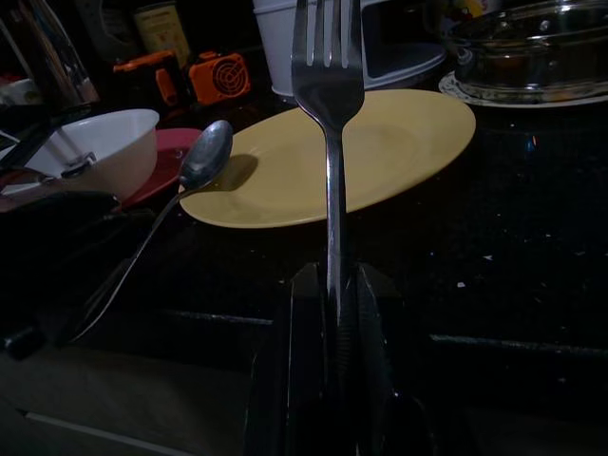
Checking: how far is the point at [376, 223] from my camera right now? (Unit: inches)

Maybe 8.5 in.

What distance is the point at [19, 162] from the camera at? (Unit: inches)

11.2 in.

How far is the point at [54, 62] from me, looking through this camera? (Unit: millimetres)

Estimated at 544 mm.

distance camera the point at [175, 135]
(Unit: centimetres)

Roughly 41.5 cm.

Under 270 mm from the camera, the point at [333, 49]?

Yep

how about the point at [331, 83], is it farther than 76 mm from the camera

Yep

